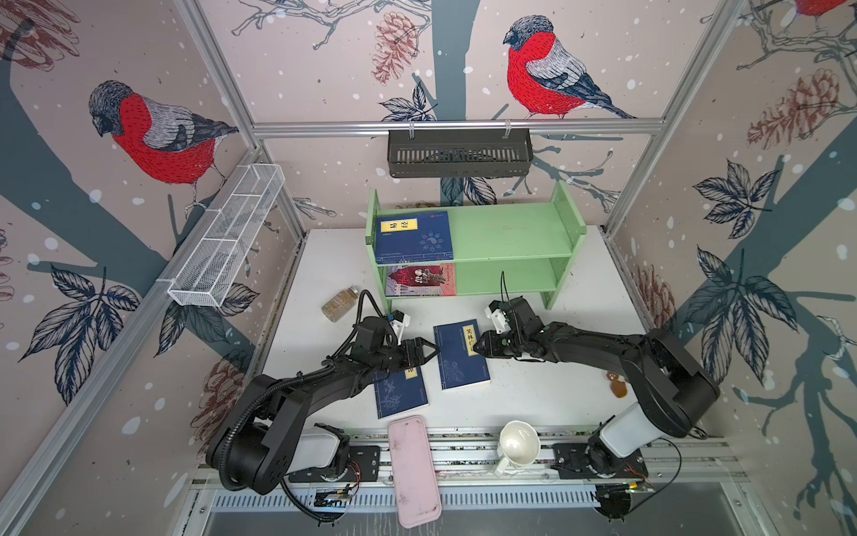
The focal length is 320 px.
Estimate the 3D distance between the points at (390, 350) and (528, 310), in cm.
33.5
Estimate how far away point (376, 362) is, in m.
0.74
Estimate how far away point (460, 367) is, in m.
0.88
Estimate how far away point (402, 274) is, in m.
0.93
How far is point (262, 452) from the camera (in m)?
0.42
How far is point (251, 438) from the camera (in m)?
0.43
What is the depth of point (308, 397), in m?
0.46
